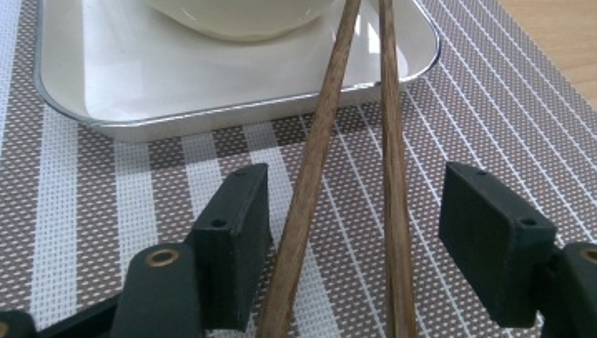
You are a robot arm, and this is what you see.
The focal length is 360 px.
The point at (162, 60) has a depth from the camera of 15.1 centimetres.
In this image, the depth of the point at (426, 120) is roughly 15.1 centimetres.
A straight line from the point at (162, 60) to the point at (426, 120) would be 11.3 centimetres long.
